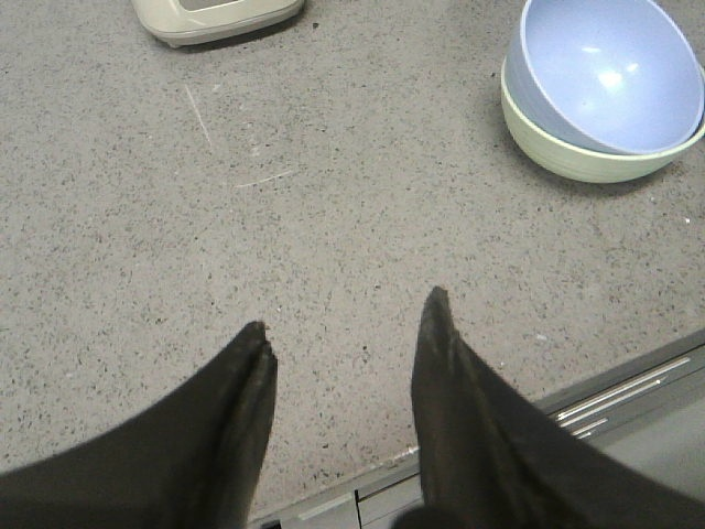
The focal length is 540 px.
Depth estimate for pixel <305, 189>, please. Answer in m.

I'd say 0.386m.

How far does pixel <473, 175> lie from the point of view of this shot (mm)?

That's 388mm.

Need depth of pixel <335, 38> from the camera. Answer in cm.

47.4cm.

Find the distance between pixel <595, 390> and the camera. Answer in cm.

30.8cm, roughly.

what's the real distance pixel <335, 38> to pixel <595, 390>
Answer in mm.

Somewhere around 345mm.

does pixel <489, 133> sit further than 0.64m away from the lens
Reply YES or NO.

NO

